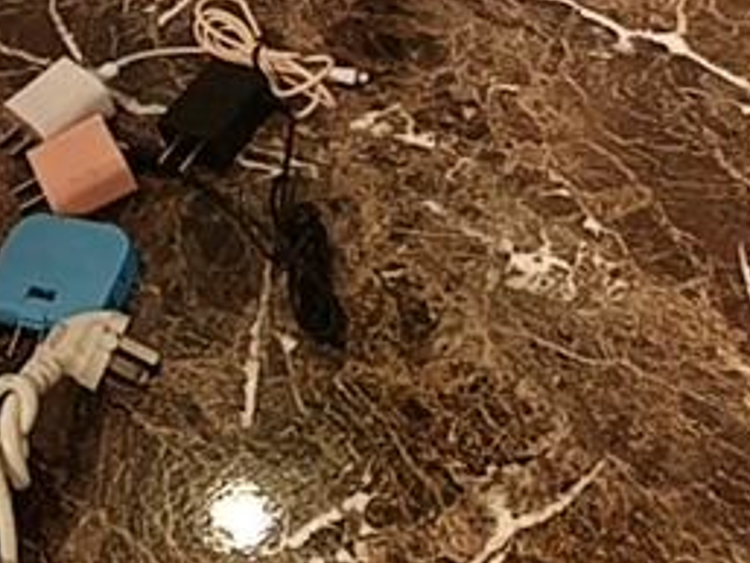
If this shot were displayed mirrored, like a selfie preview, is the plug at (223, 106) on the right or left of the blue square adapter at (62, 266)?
left
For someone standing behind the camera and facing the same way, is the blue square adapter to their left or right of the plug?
left
